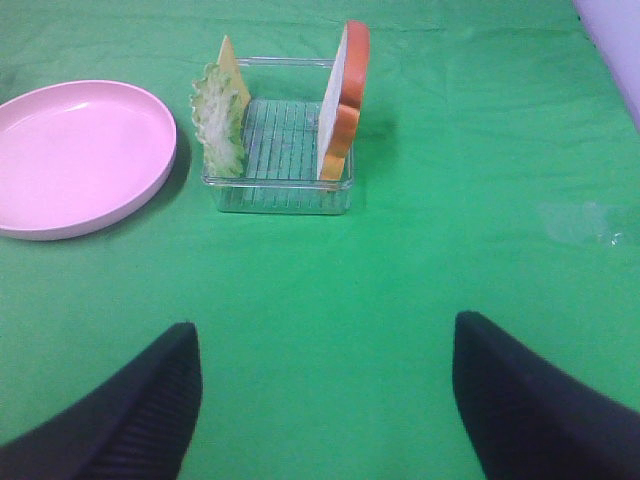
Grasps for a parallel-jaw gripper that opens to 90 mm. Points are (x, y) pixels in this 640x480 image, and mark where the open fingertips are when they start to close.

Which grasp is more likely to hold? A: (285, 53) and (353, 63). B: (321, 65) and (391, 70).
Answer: B

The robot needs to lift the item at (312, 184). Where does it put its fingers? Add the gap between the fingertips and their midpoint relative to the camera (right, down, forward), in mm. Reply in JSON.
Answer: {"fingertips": [[329, 75], [381, 73]], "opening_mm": 45, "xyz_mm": [30, -126, 427]}

